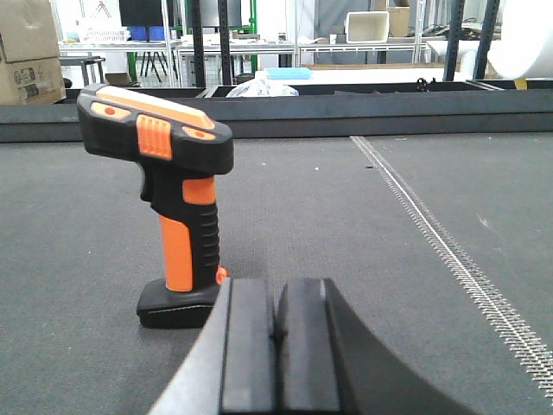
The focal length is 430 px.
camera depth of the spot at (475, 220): 52 centimetres.
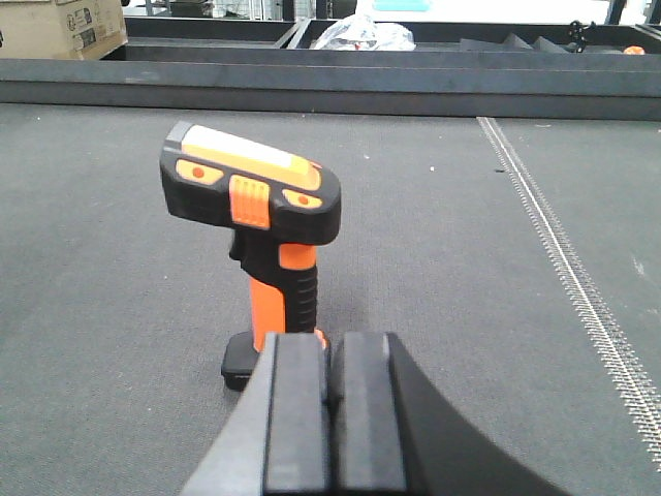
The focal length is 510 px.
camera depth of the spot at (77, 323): 43 centimetres.
